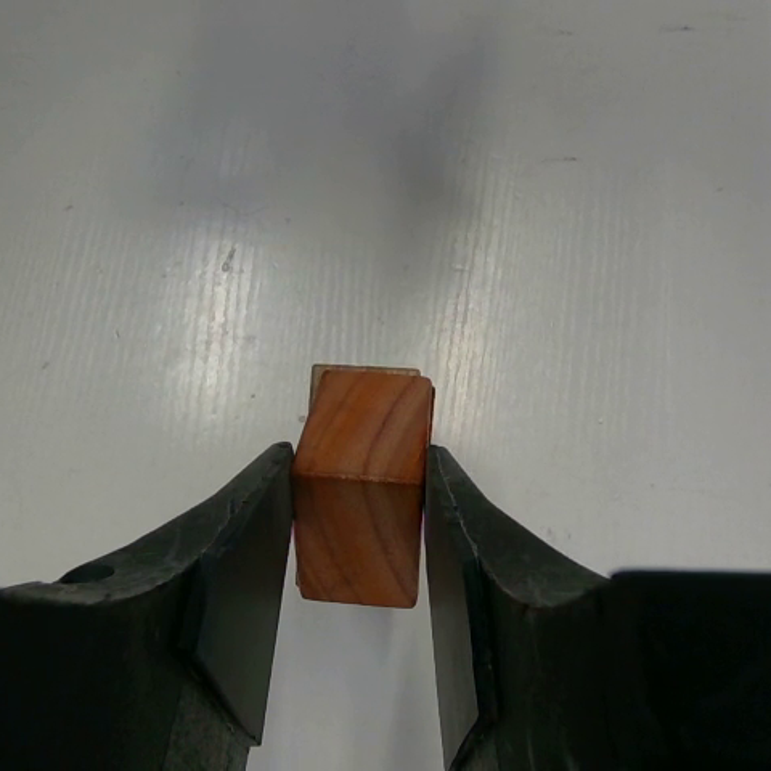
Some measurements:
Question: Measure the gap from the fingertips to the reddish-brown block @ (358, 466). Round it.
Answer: The gap is 1 cm.

